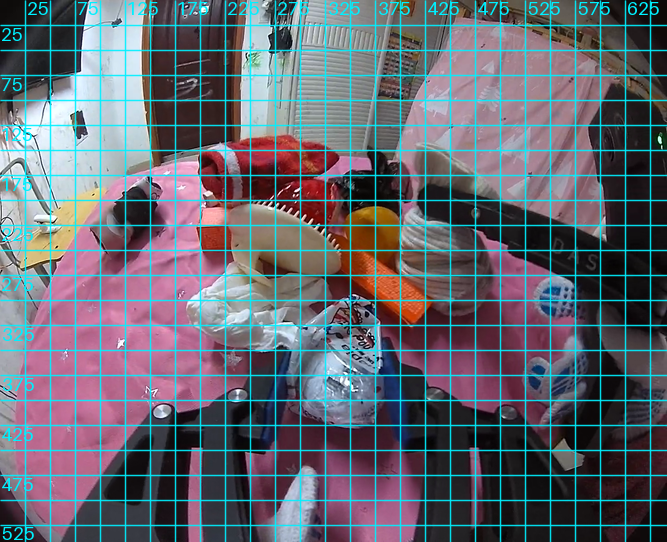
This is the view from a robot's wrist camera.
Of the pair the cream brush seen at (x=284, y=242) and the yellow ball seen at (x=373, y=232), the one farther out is the yellow ball.
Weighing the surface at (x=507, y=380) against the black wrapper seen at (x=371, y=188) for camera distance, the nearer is the surface at (x=507, y=380).
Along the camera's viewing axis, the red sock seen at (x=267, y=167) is 12.9 centimetres out.
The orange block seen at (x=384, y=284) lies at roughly 15.3 centimetres from the camera.
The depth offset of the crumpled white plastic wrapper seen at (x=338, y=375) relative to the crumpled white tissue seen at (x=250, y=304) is -2.7 centimetres.
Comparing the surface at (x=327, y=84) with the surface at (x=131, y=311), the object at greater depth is the surface at (x=327, y=84).
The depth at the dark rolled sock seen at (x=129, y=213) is 15.9 centimetres.
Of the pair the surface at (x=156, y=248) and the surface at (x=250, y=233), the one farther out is the surface at (x=156, y=248).
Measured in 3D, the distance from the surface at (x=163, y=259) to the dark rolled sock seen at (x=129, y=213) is 5.9 centimetres.
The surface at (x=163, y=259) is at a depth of 16.4 centimetres.
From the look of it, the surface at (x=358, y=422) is 9.7 centimetres from the camera.
